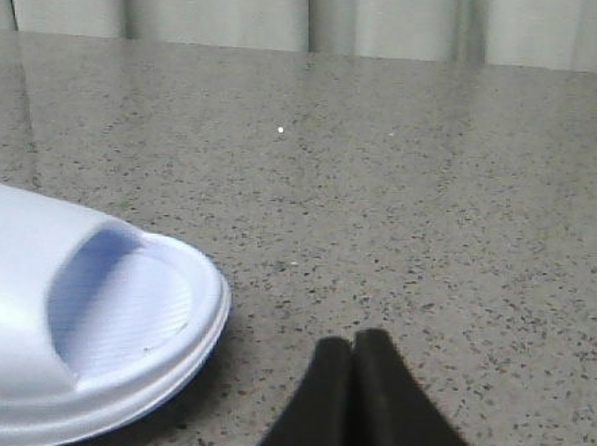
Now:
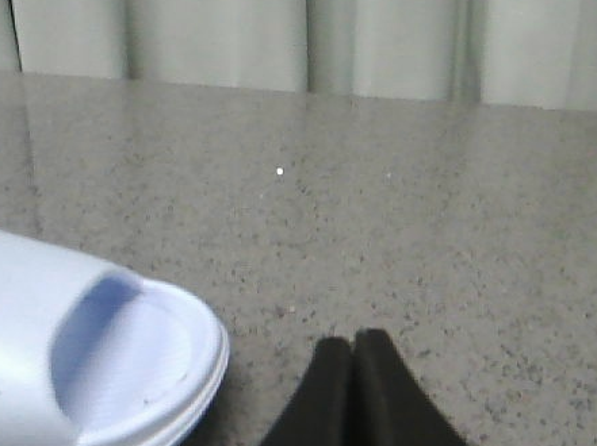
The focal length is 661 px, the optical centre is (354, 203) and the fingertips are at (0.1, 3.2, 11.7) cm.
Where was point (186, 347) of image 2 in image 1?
[186, 298]
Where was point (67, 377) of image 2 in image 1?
[64, 325]
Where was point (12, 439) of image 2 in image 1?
[9, 385]
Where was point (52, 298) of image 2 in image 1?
[49, 249]
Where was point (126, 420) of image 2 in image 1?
[126, 367]
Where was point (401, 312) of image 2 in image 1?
[404, 267]
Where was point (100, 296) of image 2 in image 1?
[99, 248]
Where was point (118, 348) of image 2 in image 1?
[117, 297]
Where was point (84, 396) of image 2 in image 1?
[83, 344]
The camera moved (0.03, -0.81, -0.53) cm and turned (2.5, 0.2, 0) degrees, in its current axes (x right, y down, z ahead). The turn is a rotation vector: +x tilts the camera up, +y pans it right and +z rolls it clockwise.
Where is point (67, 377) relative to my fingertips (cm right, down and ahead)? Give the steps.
Same point in image 1: (64, 325)
Lens distortion: small
Without the rotation = (64, 325) rotated by (-2.5, -0.2, 0) degrees = (59, 355)
Disparity in y = 355 - 377 = -22 px
Pixels from centre = 355 - 203 = 152 px
Depth = (focal length · move down - pixels from centre · move ahead) / disparity = (661 · (-0.81) - 152 · (-0.53)) / (-22) = (-535.41 - (-80.56)) / (-22) = -454.85 / (-22) = 20.7 cm
Right of the camera = (x - centre x) · depth / focal length = (67 - 354) · 20.7 / 661 = -9.0 cm
Down from the camera = (y - centre y) · depth / focal length = (377 - 203) · 20.7 / 661 = 5.4 cm
Offset = (right, down, depth) - fingertips = (-9.0, 5.4, 20.7) - (0.1, 3.2, 11.7) = (-9.1, 2.2, 9.0) cm
If I closed now, would that point be between the fingertips? no
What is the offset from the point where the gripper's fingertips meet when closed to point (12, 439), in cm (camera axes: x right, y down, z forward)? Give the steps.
Same point in image 1: (9, 385)
Lens distortion: small
Without the rotation = (9, 385) rotated by (-2.5, -0.2, 0) degrees = (1, 417)
Disparity in y = 417 - 439 = -22 px
Pixels from centre = 417 - 203 = 214 px
Depth = (focal length · move down - pixels from centre · move ahead) / disparity = (661 · (-0.81) - 214 · (-0.53)) / (-22) = (-535.41 - (-113.42)) / (-22) = -421.99 / (-22) = 19.2 cm
Right of the camera = (x - centre x) · depth / focal length = (12 - 354) · 19.2 / 661 = -9.9 cm
Down from the camera = (y - centre y) · depth / focal length = (439 - 203) · 19.2 / 661 = 6.9 cm
Offset = (right, down, depth) - fingertips = (-9.9, 6.9, 19.2) - (0.1, 3.2, 11.7) = (-10.0, 3.7, 7.5) cm
If I closed now, would that point be between the fingertips? no
